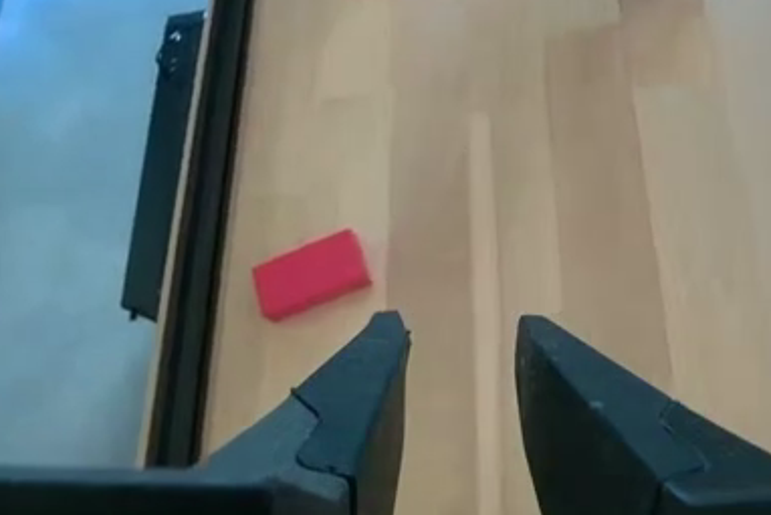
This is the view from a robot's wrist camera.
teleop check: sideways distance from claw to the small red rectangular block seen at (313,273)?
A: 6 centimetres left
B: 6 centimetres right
A

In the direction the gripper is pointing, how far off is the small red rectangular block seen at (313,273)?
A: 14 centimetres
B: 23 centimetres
B

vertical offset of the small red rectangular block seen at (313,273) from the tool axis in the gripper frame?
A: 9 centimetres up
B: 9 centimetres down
B

